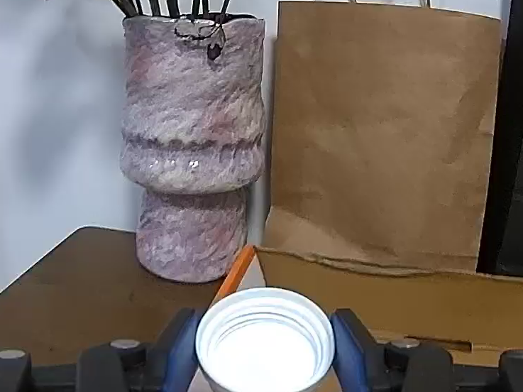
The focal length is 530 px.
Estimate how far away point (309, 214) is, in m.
0.501
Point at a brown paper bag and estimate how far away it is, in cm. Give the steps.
Pixel: (382, 122)
Endpoints: (274, 77), (495, 98)
Apparent span = √((495 − 274)² + (98 − 77)²) = 222 px
True span ≈ 20.4 cm
Distance from the camera = focal length × true span / apparent span = 530 × 20.4 / 222 = 48.7 cm
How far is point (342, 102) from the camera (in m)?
0.466
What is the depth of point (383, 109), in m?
0.453
